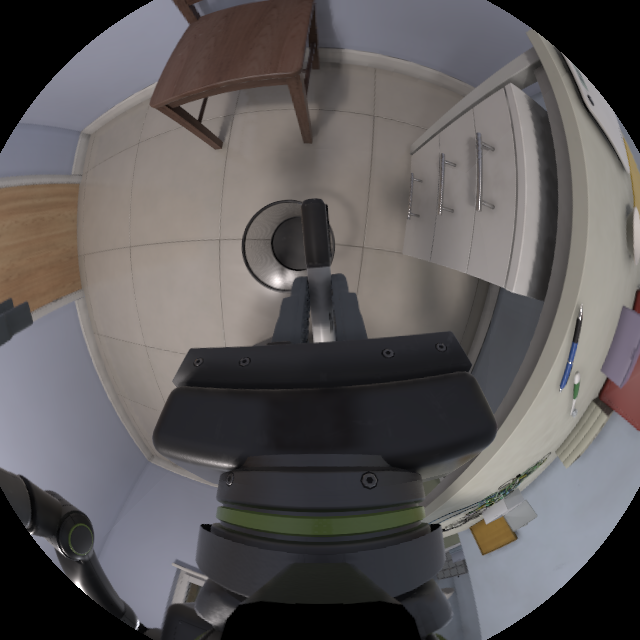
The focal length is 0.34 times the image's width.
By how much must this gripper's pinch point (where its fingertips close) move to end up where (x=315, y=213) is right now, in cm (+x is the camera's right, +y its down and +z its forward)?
(-0.3, -4.7, -2.7)

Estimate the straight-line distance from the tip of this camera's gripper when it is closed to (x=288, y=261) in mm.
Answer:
729

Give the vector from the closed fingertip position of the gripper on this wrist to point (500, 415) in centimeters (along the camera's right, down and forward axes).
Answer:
(31.2, 19.0, 9.6)

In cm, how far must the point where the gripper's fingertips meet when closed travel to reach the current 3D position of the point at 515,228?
35.6

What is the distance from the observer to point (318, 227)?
5.41 inches

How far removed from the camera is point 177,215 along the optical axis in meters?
0.769

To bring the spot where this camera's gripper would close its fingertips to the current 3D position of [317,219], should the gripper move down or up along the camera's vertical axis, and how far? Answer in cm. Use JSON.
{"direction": "up", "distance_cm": 4.3}

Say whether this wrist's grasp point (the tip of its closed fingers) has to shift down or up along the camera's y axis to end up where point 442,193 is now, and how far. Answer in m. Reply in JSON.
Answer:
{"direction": "up", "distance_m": 0.277}

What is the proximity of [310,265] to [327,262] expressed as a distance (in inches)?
0.47

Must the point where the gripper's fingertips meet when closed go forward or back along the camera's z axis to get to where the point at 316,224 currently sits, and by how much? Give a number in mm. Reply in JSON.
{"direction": "back", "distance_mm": 25}

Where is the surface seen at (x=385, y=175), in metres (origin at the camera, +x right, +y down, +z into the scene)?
(0.261, -0.576, 0.706)

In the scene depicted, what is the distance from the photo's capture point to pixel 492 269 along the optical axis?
30.0 cm

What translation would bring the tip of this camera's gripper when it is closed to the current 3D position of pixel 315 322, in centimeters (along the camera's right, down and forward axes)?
(-0.4, 2.7, -0.4)

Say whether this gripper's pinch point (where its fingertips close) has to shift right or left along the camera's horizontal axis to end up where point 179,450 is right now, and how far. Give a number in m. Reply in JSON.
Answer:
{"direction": "left", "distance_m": 0.042}

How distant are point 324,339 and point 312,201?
0.099 m

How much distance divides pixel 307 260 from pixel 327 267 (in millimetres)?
15

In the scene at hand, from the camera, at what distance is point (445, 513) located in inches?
12.54

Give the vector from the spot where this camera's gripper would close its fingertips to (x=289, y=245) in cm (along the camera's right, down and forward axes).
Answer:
(-12.1, -27.1, 66.2)

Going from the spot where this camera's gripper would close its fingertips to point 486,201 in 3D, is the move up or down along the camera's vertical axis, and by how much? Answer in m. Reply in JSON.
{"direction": "up", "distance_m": 0.207}

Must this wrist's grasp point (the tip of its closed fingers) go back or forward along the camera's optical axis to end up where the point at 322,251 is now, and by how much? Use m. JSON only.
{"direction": "back", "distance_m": 0.019}
